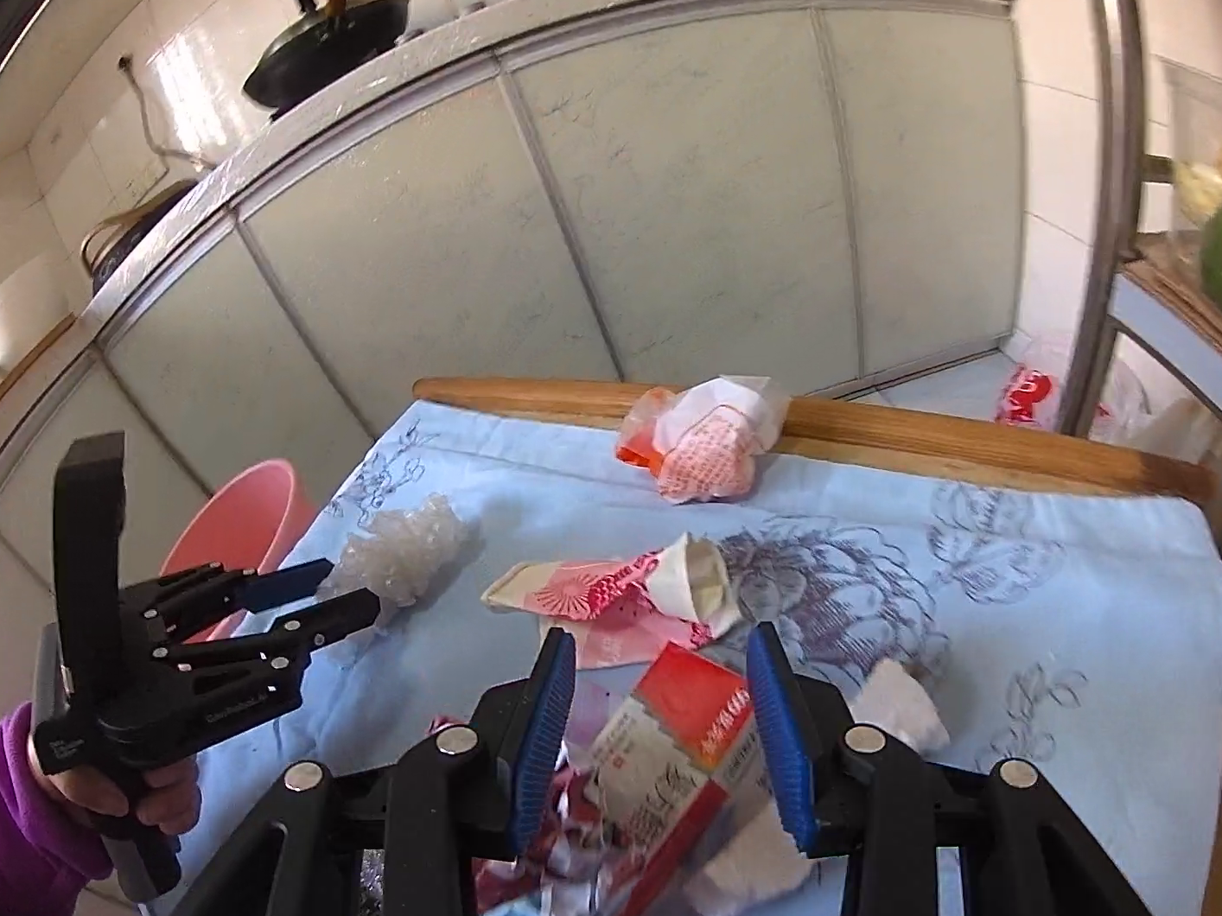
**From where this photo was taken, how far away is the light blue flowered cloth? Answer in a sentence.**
The estimated depth of the light blue flowered cloth from the camera is 146 mm.

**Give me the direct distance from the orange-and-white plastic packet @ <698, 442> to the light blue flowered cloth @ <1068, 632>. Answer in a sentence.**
As the crow flies, the orange-and-white plastic packet @ <698, 442> to the light blue flowered cloth @ <1068, 632> is 164 mm.

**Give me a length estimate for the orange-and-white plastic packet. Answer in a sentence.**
The length of the orange-and-white plastic packet is about 73 mm.

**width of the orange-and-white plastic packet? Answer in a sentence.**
The orange-and-white plastic packet has a width of 49 mm.

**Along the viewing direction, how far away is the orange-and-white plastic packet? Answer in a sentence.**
The orange-and-white plastic packet is at a depth of 211 mm.

